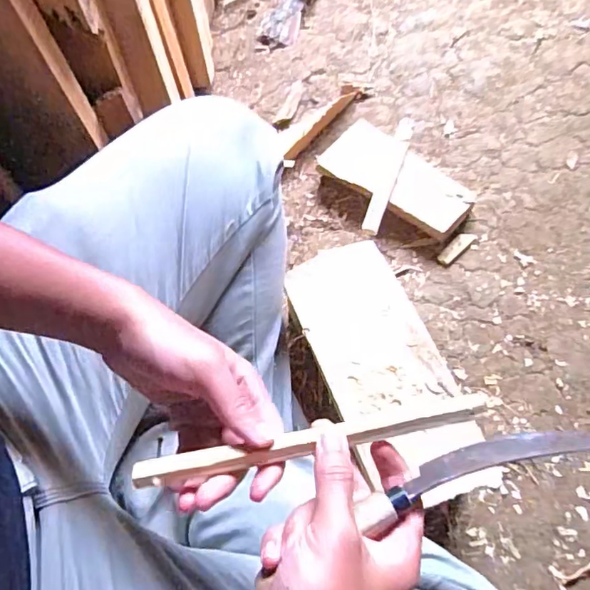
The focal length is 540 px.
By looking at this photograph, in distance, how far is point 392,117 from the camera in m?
0.796

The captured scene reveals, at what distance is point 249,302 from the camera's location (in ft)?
1.785

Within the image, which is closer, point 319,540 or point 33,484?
point 319,540

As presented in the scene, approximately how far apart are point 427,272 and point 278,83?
37.5cm

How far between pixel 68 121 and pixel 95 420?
0.322 meters

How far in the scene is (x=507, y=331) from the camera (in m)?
0.678

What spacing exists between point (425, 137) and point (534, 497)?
494 mm

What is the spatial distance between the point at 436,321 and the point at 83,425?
17.17 inches

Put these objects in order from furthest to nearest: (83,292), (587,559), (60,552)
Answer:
(587,559)
(60,552)
(83,292)

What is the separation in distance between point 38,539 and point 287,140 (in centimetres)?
56.3

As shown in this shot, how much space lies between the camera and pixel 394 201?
0.706 metres

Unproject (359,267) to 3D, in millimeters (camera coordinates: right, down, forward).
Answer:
(70, -30, 588)

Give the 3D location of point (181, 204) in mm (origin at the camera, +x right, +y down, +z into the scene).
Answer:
(-104, -83, 493)

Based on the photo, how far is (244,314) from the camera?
542 millimetres

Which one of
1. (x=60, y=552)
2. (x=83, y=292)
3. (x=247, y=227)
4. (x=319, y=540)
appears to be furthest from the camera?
(x=247, y=227)

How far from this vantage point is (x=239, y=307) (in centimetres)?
53.7

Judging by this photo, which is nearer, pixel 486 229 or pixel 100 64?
pixel 100 64

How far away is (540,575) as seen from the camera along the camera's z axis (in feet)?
1.919

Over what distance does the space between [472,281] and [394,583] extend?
18.88 inches

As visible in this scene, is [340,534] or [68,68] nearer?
[340,534]

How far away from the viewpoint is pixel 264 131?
0.538m

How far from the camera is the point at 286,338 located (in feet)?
2.229

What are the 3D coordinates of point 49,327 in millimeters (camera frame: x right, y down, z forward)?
(-163, 21, 358)
